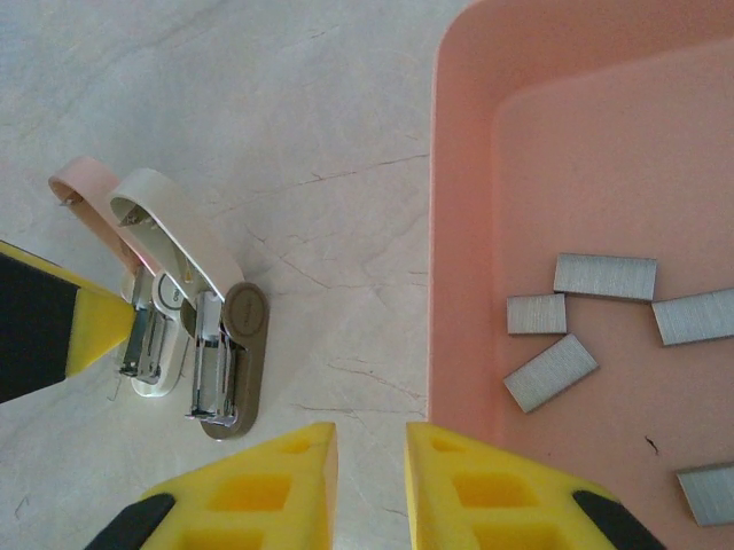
Question: checking depth order, the stapler at pixel (229,350) or the marbled table at pixel (287,103) nearer the camera?
Answer: The stapler.

Question: Which lies at a shorter distance from the camera: the point at (51,508) or the point at (674,210)?
Answer: The point at (674,210).

Question: the depth at the point at (18,340)?
Answer: 154 millimeters.

Question: What's the camera's distance to the point at (70,199)?
Answer: 182 millimeters.

Question: distance camera the point at (695,77)
Answer: 137 millimeters.

Question: What's the camera's distance to the point at (263,77)?
Answer: 237 millimeters.

Question: Are the camera and the point at (177,482) separated by more than 40 millimeters? (yes/no)
Answer: Yes.

